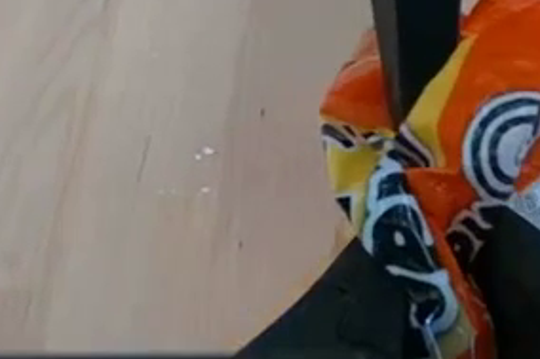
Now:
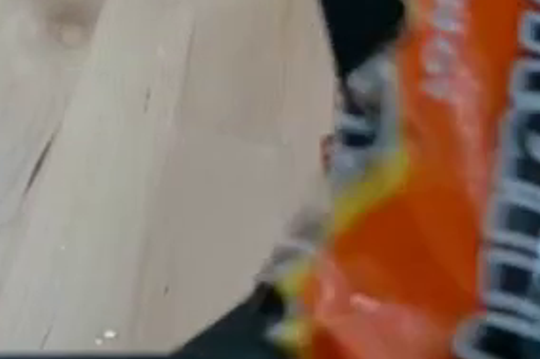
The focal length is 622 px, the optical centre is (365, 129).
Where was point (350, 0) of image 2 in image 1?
moved
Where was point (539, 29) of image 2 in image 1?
moved
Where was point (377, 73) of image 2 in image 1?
moved
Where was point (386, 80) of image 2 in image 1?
moved
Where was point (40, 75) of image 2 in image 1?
out of view
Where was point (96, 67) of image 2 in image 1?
out of view
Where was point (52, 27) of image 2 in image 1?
out of view
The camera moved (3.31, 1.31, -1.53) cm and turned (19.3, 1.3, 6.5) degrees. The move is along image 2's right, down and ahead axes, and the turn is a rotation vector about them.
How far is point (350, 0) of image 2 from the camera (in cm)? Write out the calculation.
Match in image 1: it moved, so can't triangulate
Depth by eye ≈ 7.2 cm
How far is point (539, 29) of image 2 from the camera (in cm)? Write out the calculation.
Match in image 1: it moved, so can't triangulate
Depth by eye ≈ 6.2 cm
